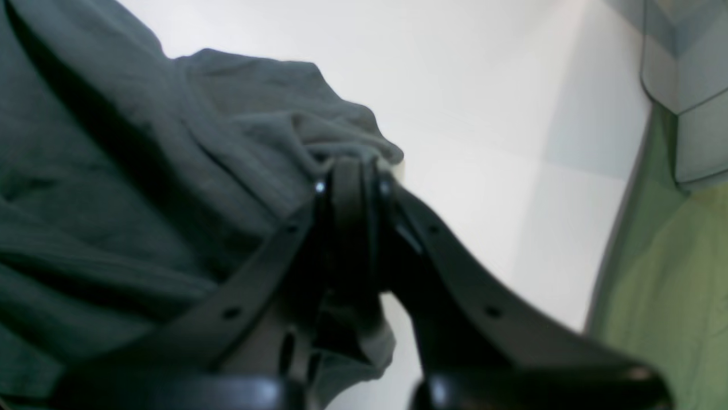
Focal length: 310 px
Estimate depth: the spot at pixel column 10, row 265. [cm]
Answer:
15.3 cm
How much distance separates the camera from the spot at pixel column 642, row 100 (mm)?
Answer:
375 mm
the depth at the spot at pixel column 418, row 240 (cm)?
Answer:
8.3 cm
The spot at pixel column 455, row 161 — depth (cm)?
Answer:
28.0 cm
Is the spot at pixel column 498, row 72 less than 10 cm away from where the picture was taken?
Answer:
No
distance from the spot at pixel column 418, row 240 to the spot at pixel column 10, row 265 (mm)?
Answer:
203 mm
